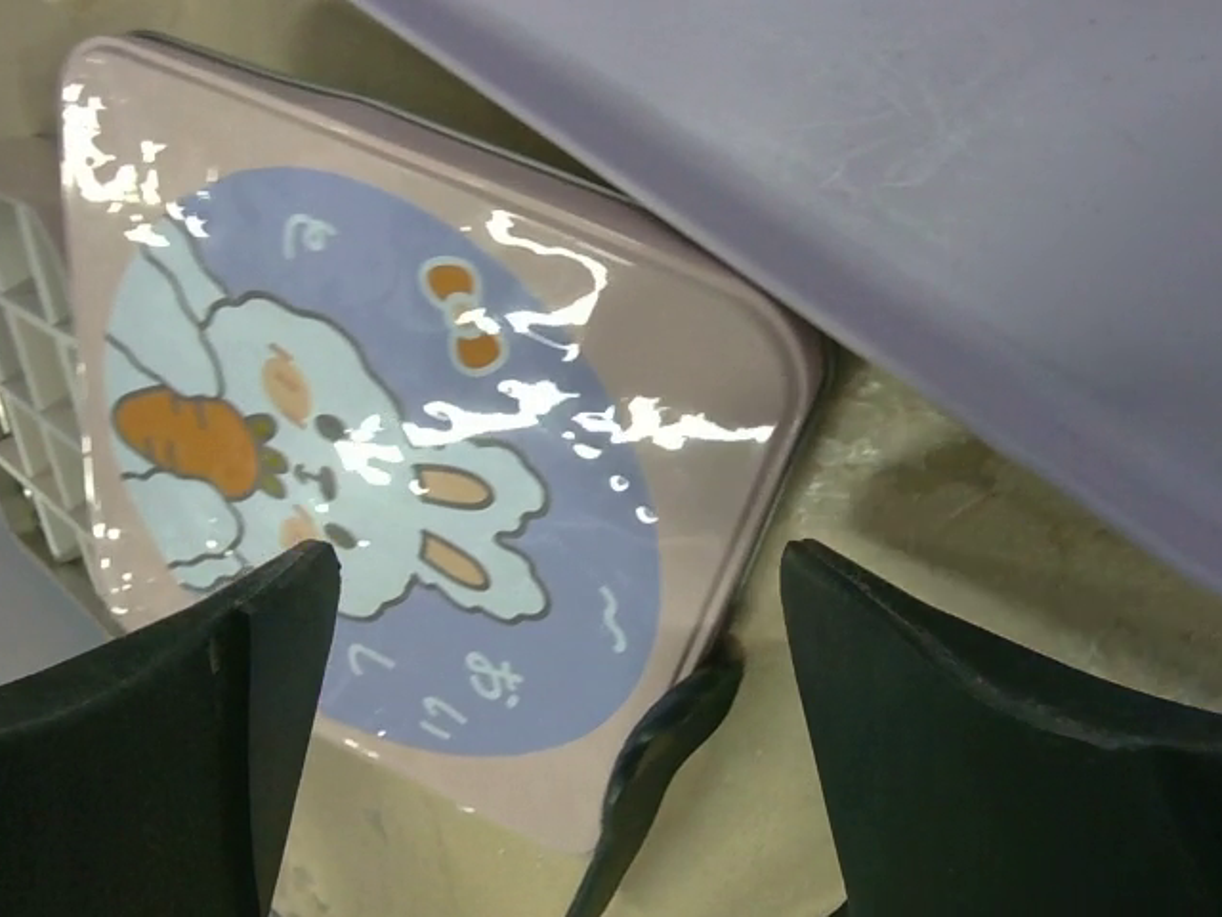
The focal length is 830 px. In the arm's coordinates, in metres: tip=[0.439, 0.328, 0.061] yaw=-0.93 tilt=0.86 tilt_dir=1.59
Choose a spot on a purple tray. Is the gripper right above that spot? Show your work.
Purple tray: at (1032, 190)
Going straight down, the gripper lands at: (650, 507)
Error right in the image ~ 0.055 m
Error up in the image ~ 0.064 m
Image right, in the arm's axes = (cos(yaw), sin(yaw)) = (cos(-0.93), sin(-0.93)) = (0.598, -0.802)
Image up, in the arm's axes = (-sin(yaw), cos(yaw)) = (0.802, 0.598)
Move = error right * image right + error up * image up = 0.055 * (0.598, -0.802) + 0.064 * (0.802, 0.598) = (0.084, -0.006) m
New position = tip + move = (0.439, 0.328) + (0.084, -0.006) = (0.523, 0.322) m
Distance to move = sqrt(0.084**2 + (-0.006)**2) = 0.084 m
Lined up (within 0.02 m)? 0.084 >= 0.02, so no
